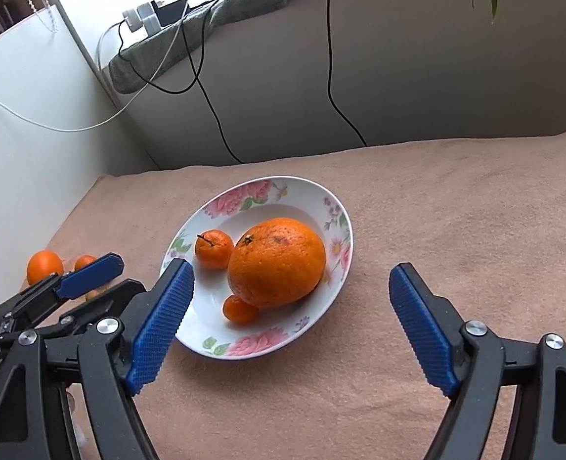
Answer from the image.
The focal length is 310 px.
How much distance separates the camera from point (458, 216)? A rough figure will do. Write numbers in words.
Twenty-three centimetres
Not the pixel distance, the real one: how far is point (241, 344) from point (461, 16)? A rough figure will do. Write numbers in words.
Forty-four centimetres
Estimate the camera's range to point (241, 344). A rough figure will do. Write numbers in words.
Twenty-one centimetres
